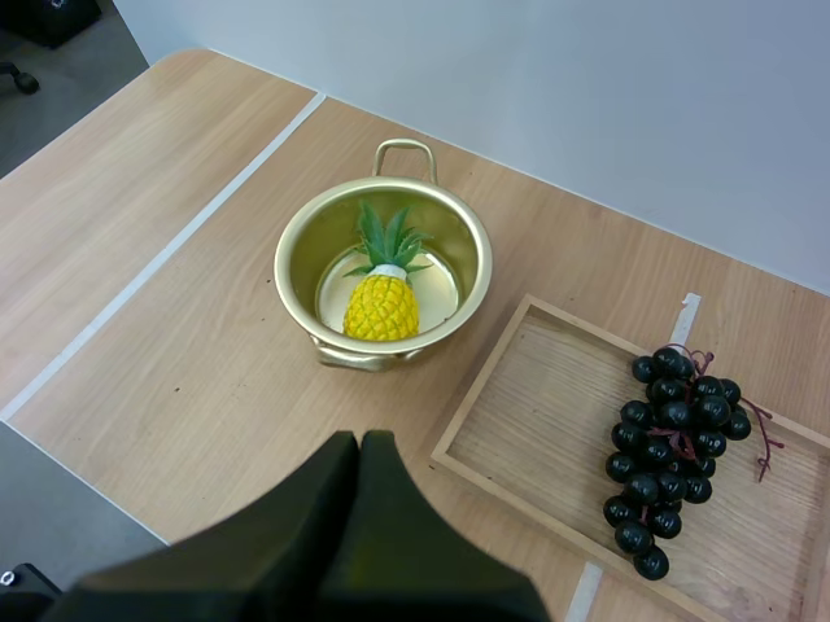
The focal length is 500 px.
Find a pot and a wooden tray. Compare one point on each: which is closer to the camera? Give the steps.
Pot: pixel (320, 236), depth ≈ 42.9 cm
Wooden tray: pixel (528, 433), depth ≈ 38.1 cm
Depths: 38.1 < 42.9
Answer: wooden tray
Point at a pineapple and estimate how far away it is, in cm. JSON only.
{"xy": [381, 311], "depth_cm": 37.7}
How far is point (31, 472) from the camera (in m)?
1.081
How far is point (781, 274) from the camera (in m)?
0.457
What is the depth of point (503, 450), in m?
0.375
